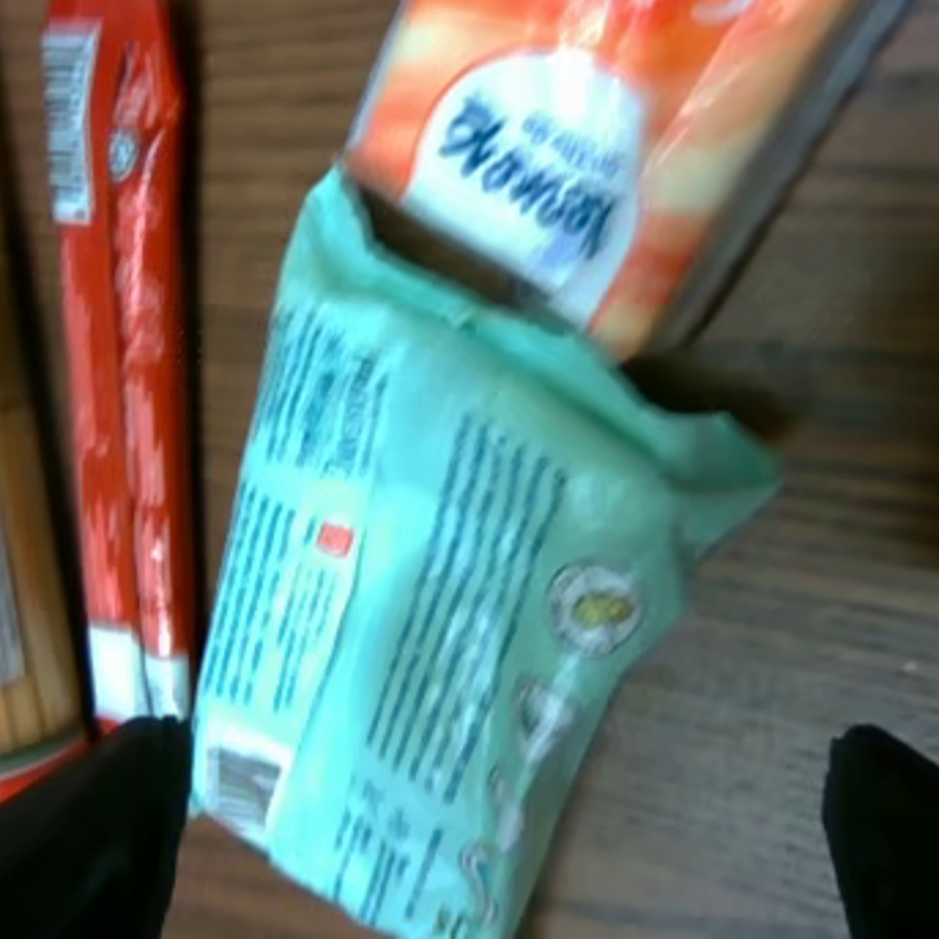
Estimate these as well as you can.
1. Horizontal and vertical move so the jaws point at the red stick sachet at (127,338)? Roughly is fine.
7 centimetres left and 2 centimetres up
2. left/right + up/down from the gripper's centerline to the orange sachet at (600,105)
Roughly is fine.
1 centimetre right and 6 centimetres up
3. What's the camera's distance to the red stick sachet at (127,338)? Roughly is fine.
16 centimetres
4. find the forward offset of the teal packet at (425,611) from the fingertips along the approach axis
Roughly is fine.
3 centimetres
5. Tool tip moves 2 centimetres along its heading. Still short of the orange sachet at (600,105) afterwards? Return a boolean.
True
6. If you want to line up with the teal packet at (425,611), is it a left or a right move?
Left
